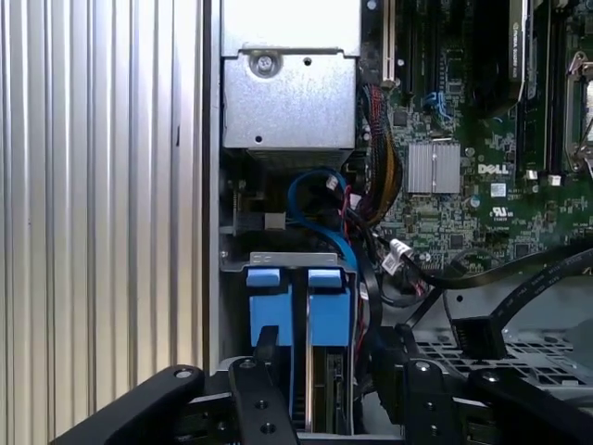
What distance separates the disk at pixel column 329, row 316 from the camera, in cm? I'd say 18.5 centimetres.
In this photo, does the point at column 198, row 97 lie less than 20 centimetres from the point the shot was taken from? no
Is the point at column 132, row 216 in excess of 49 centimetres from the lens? no
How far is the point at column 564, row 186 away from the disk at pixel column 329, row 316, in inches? Roughly 10.4 inches.
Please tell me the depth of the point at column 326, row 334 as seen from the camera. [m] 0.185 metres from the camera.
